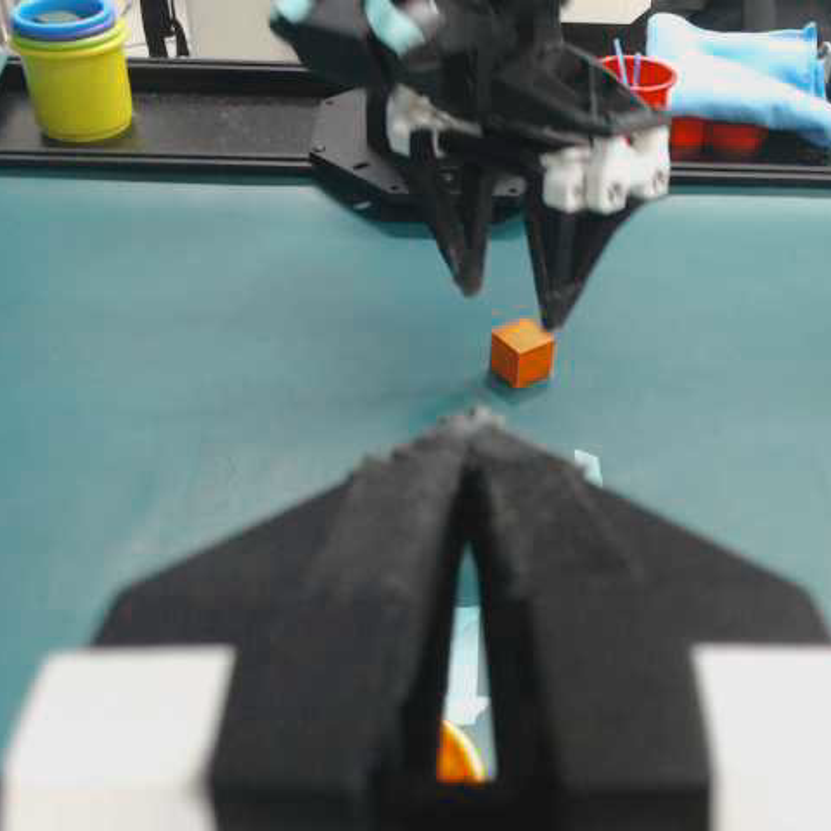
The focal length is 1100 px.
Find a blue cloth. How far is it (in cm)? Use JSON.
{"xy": [740, 78], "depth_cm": 75.9}
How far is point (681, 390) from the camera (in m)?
0.559
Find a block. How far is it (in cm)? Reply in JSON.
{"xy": [521, 354], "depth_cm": 53.7}
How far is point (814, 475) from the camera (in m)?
0.513
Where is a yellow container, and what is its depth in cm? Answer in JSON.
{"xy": [71, 70], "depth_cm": 71.6}
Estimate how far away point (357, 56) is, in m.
0.403
